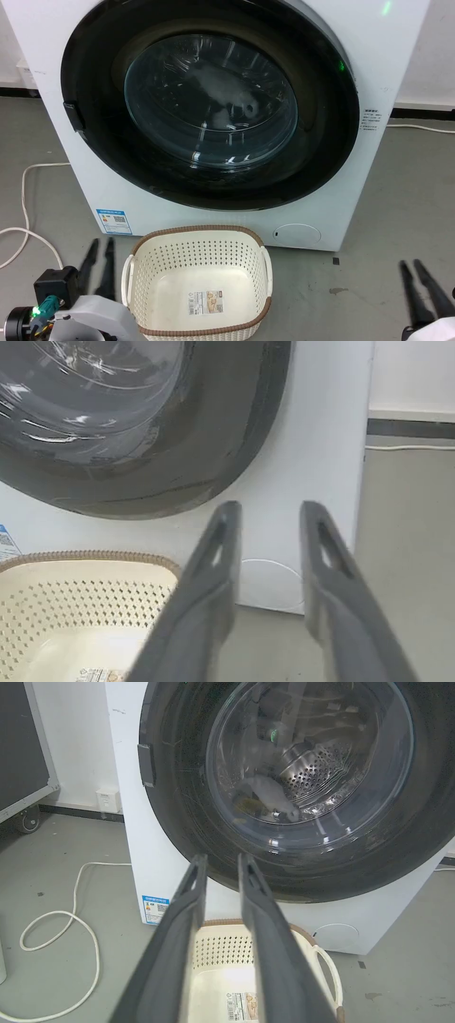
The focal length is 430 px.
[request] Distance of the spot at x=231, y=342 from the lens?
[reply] Around 0.322 m
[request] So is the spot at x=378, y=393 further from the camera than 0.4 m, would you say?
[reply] Yep
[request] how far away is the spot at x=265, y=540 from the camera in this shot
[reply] Around 0.536 m
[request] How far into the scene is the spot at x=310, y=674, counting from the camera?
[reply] Around 0.592 m
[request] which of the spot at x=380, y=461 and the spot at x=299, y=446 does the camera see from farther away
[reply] The spot at x=380, y=461
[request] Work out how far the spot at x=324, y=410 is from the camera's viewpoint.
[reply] Around 0.387 m
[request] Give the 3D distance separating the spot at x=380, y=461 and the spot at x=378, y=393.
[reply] Around 0.152 m
